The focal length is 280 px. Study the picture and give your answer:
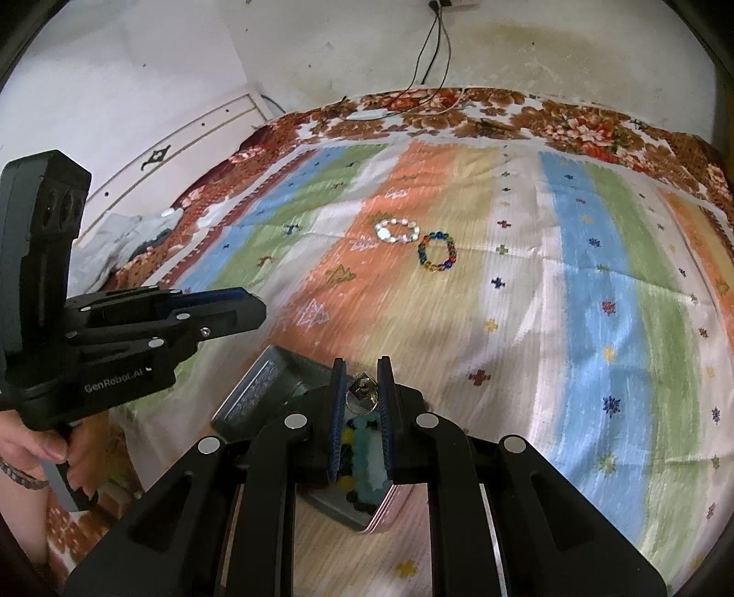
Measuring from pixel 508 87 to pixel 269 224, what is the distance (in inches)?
35.70

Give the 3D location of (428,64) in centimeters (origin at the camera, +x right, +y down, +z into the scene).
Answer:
(22.2, -83.4, 72.1)

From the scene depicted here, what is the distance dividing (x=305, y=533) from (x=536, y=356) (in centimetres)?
24.9

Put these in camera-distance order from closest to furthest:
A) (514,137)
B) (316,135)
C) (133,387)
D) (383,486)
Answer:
(133,387)
(383,486)
(514,137)
(316,135)

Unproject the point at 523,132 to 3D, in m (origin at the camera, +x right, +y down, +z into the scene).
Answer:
(0.422, -0.453, 0.572)

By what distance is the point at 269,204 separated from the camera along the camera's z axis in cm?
55.9

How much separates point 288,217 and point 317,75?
880mm

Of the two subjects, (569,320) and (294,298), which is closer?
(569,320)

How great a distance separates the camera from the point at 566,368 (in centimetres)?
20.5

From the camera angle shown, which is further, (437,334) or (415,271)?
(415,271)

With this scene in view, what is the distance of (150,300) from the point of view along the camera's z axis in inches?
5.12

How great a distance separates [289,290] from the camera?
0.352 meters

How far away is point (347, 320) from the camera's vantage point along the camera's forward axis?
0.305 meters

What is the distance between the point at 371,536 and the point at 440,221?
383 millimetres

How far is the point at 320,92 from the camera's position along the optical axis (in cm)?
95.0

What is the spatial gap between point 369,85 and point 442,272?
977mm

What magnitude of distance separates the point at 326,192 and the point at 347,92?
745 millimetres

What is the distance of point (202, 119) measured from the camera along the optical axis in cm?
83.0

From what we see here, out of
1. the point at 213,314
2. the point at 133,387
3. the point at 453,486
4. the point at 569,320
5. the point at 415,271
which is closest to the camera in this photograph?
the point at 453,486

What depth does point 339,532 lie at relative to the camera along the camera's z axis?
0.519 ft

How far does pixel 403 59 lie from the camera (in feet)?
2.411

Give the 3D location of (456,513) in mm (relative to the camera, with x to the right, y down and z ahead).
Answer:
(18, 43, 43)
